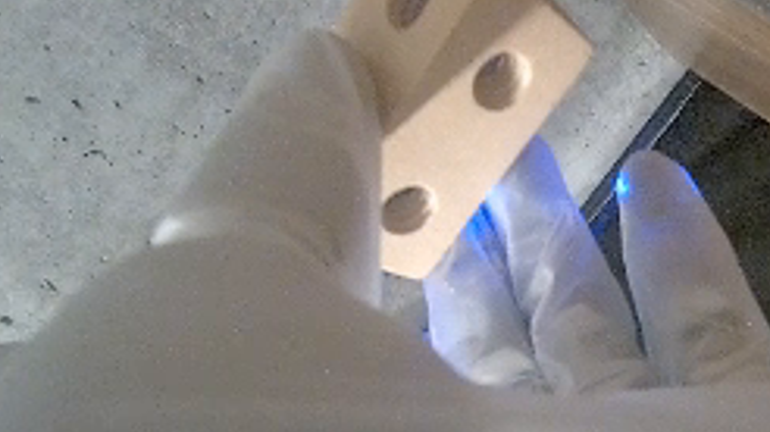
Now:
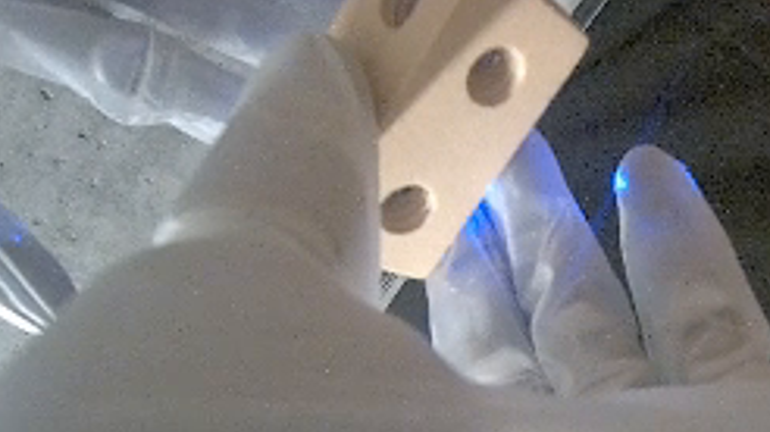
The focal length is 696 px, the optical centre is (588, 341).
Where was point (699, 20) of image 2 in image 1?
[737, 168]
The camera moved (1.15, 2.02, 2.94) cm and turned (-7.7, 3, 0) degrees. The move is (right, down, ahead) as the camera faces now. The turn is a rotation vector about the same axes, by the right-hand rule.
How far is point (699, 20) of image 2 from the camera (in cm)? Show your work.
In image 1: (737, 168)
Lens distortion: small, but non-square pixels can throw off triangulation
Depth ≈ 67.3 cm
